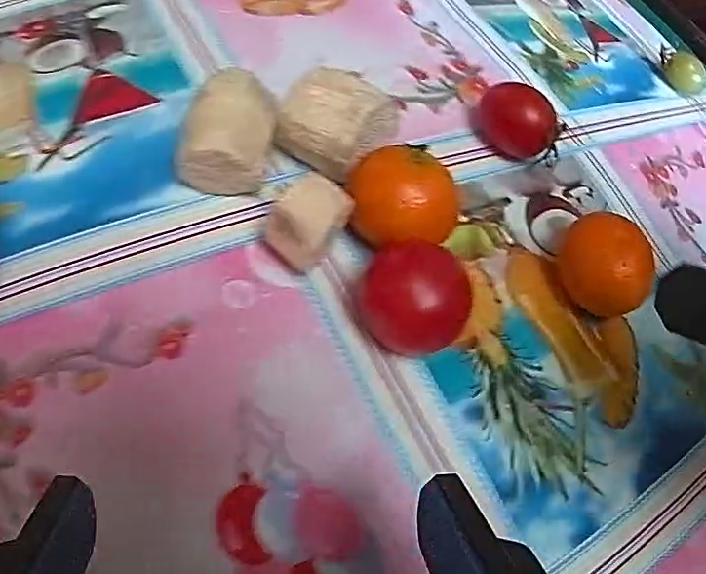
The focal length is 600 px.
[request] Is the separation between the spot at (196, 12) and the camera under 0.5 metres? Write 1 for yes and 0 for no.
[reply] 1
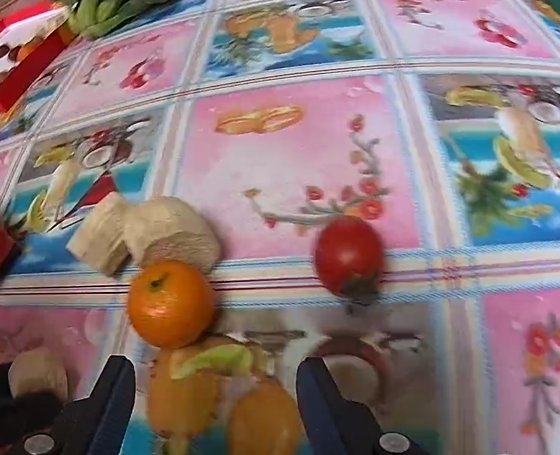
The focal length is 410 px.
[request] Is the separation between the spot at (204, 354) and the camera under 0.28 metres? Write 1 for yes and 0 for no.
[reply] 1
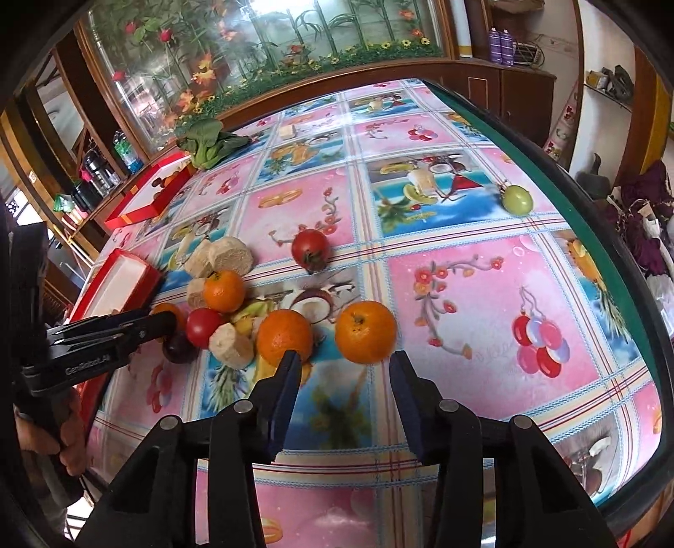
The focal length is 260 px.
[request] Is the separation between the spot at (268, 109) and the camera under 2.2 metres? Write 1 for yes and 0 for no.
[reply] 1
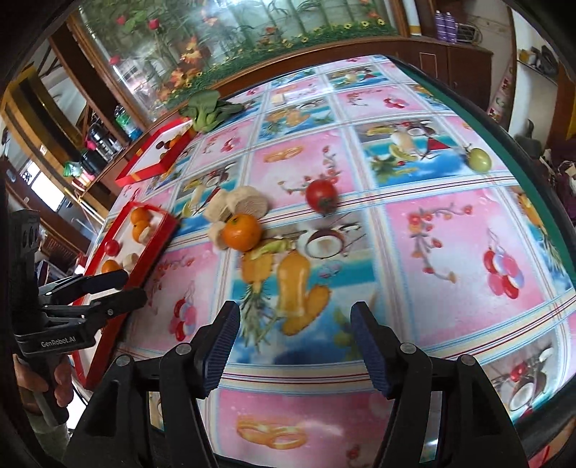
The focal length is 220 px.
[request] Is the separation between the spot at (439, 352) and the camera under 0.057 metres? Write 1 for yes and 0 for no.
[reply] 0
